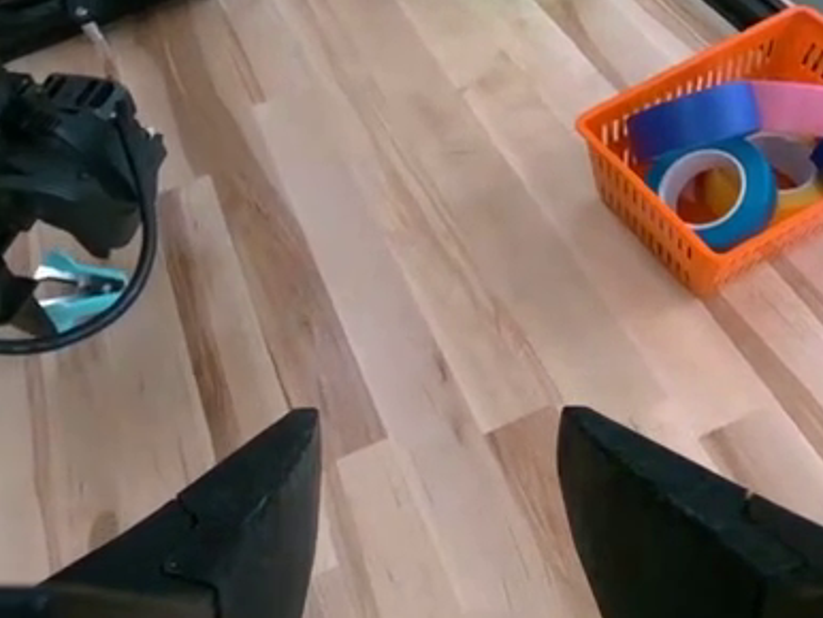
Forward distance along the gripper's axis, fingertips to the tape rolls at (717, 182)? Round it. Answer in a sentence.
The tape rolls at (717, 182) are 0.25 m ahead.
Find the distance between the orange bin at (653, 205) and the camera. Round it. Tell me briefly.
Close to 0.34 m.
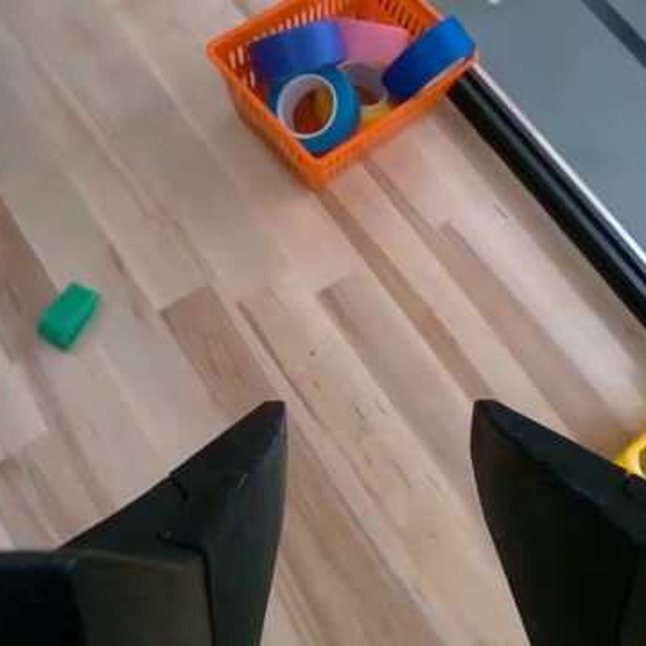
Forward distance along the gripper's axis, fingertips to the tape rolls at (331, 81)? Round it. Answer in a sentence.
The tape rolls at (331, 81) are 0.31 m ahead.
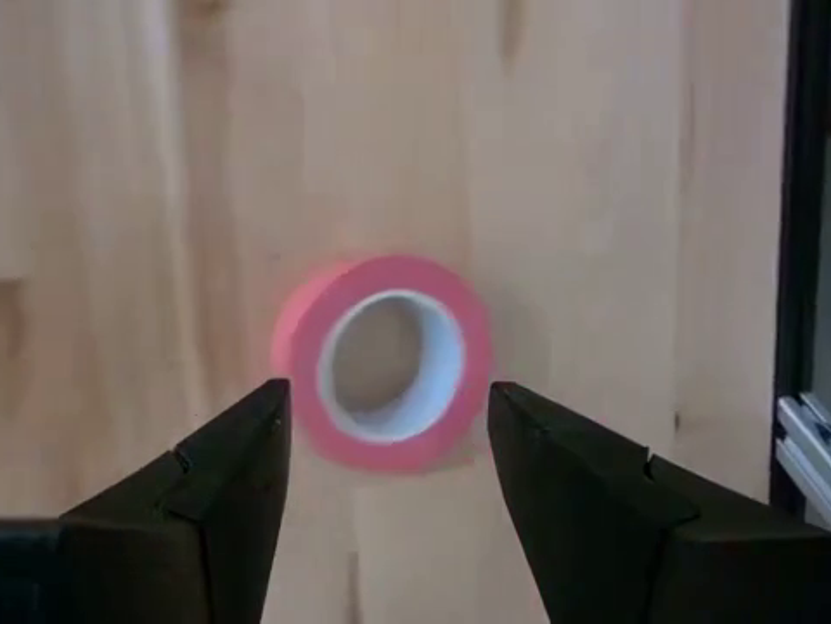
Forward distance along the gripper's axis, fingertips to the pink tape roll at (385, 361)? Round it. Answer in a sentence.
The pink tape roll at (385, 361) is 0.07 m ahead.
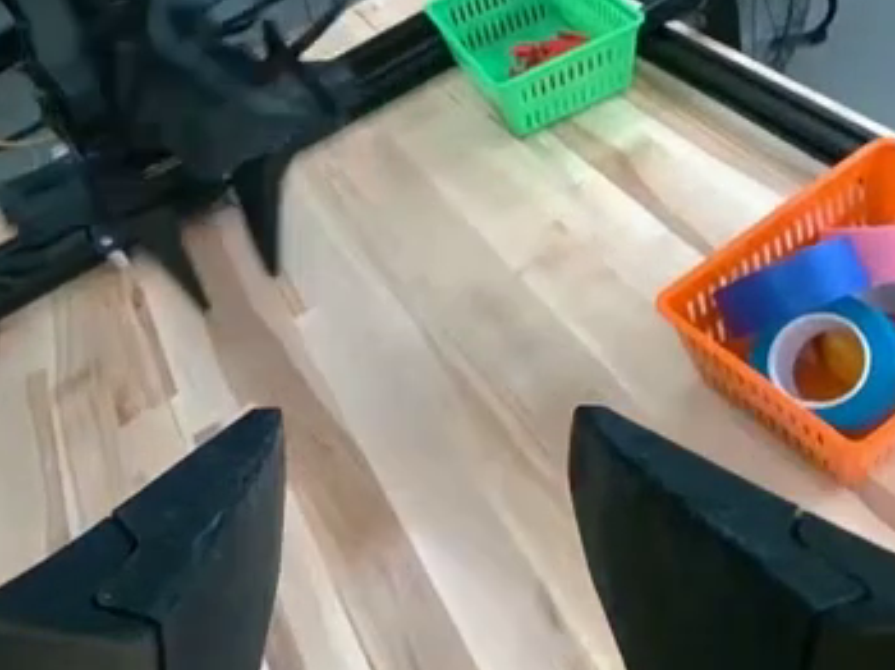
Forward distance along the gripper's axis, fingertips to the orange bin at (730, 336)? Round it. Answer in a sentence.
The orange bin at (730, 336) is 0.26 m ahead.
